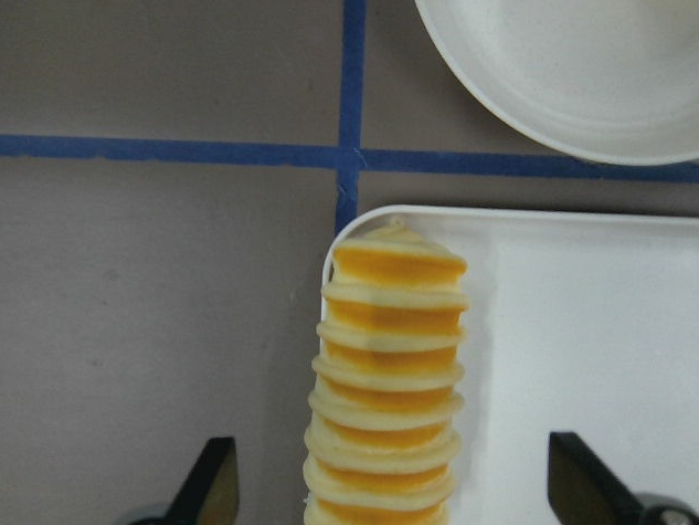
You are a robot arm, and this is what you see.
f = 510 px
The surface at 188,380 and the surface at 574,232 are 7.8 in apart.
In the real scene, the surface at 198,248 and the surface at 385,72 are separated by 4.7 in, point to point.
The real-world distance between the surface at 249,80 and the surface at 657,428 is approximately 10.0 in.
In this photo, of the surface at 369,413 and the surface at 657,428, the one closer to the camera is the surface at 369,413.
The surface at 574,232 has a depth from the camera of 9.3 in.
